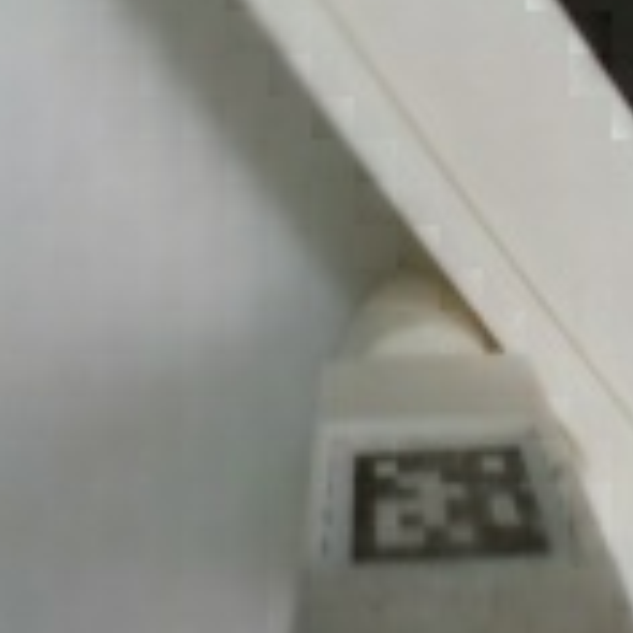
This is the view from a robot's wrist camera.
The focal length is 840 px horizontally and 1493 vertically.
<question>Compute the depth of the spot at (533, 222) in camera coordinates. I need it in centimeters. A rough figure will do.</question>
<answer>Estimated at 12 cm.</answer>
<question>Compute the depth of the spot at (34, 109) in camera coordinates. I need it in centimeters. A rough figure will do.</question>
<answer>Estimated at 15 cm.</answer>
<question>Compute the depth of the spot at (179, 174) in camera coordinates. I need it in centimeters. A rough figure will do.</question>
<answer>Estimated at 15 cm.</answer>
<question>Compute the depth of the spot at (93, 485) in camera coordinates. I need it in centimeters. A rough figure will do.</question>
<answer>Estimated at 16 cm.</answer>
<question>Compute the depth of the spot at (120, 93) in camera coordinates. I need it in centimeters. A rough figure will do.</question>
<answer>Estimated at 15 cm.</answer>
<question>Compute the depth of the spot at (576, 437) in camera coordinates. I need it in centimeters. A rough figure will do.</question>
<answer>Estimated at 13 cm.</answer>
